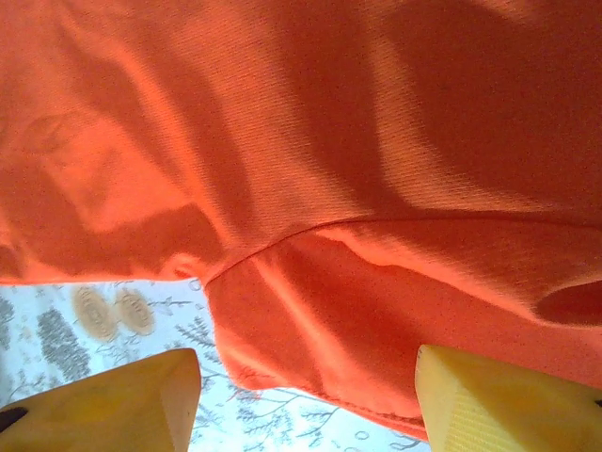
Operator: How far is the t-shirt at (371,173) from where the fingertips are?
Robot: about 2.5 in
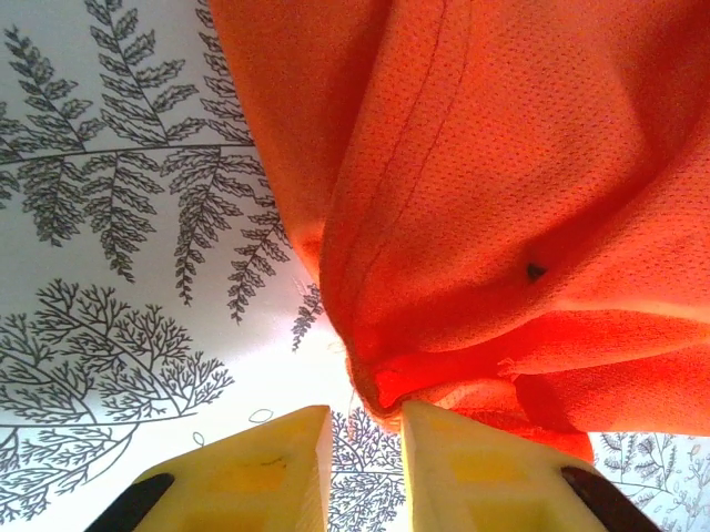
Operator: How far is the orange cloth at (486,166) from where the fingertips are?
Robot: about 2.3 in
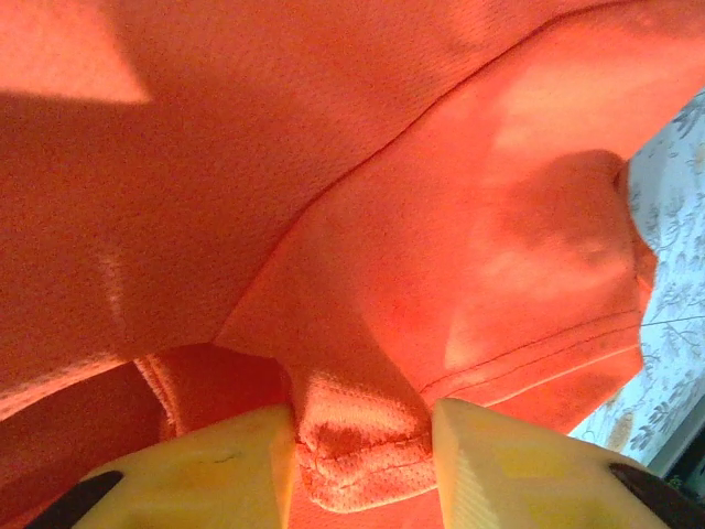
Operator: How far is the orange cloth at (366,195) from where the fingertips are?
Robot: about 2.0 in
